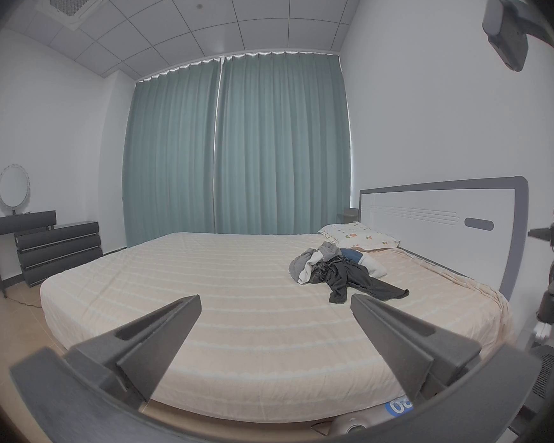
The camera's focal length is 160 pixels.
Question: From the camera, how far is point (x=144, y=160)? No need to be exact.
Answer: 6 feet.

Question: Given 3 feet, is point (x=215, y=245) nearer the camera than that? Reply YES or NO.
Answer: NO.

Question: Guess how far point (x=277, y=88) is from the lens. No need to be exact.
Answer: 6 feet.

